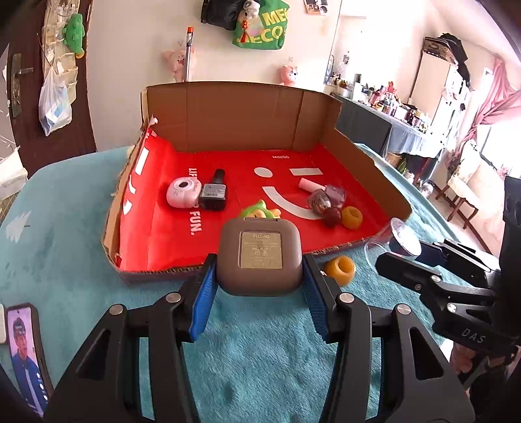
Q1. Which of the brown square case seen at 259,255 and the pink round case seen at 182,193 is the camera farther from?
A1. the pink round case

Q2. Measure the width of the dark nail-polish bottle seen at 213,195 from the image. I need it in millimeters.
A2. about 33 mm

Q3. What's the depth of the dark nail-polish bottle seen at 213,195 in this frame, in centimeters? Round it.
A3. about 25 cm

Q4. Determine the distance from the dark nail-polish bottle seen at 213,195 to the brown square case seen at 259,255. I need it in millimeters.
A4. about 160 mm

